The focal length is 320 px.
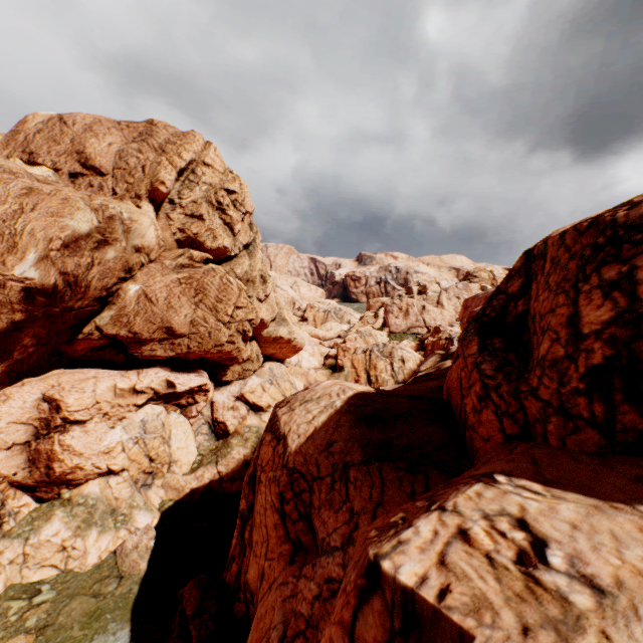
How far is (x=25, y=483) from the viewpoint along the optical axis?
856 inches

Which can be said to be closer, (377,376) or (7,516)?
(7,516)

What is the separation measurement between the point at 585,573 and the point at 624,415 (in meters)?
3.75

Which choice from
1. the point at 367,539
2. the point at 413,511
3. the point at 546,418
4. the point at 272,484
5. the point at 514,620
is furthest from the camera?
the point at 272,484

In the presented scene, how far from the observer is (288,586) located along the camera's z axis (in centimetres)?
1071

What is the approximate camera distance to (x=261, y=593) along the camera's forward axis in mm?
12633

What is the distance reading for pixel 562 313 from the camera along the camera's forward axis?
784 centimetres

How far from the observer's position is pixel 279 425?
1602cm

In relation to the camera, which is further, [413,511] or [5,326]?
[5,326]

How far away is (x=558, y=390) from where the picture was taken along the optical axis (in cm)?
742

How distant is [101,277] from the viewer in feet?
76.8

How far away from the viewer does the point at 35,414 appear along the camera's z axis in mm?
22125

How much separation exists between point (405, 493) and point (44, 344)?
26.7 m

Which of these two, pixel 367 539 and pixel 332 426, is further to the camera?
pixel 332 426

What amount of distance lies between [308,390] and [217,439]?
19.5 m

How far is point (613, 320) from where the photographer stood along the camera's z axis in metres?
6.68

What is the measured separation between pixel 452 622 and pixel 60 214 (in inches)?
1009

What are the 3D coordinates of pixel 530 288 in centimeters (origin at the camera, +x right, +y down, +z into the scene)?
(686, -107, 1052)

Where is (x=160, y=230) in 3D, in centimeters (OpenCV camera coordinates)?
(-1459, -823, 2909)

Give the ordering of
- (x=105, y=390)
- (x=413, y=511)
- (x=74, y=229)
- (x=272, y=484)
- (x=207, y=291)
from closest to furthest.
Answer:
(x=413, y=511) < (x=272, y=484) < (x=74, y=229) < (x=105, y=390) < (x=207, y=291)

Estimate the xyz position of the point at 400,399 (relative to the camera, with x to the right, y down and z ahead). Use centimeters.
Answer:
(394, 389, 1608)

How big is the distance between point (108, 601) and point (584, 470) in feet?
82.9

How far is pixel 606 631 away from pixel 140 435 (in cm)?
2948
